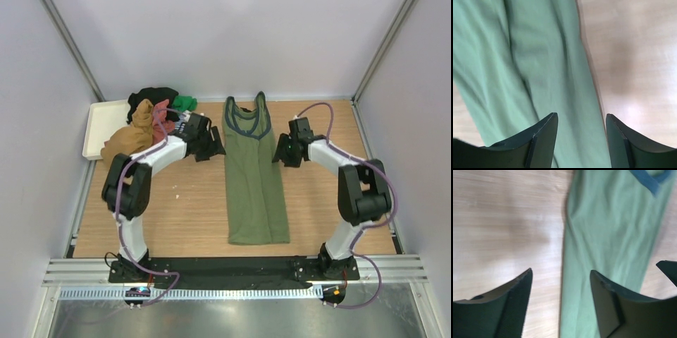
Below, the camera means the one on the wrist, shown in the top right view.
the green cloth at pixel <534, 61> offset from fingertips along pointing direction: 6.9cm
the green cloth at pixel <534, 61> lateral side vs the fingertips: left
